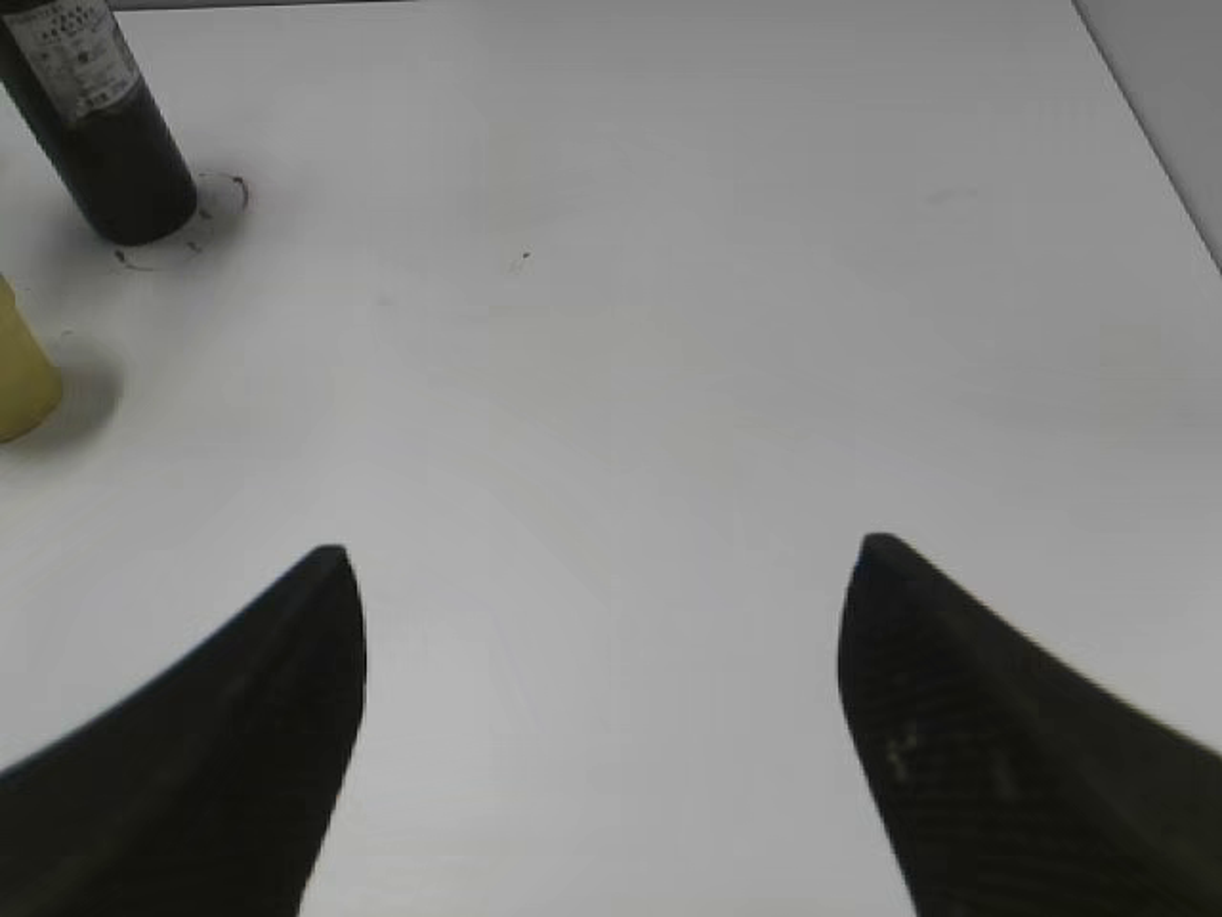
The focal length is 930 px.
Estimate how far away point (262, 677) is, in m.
0.089
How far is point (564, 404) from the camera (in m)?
0.421
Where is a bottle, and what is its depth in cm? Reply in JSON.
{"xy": [105, 134], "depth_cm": 42.3}
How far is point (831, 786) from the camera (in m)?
0.320
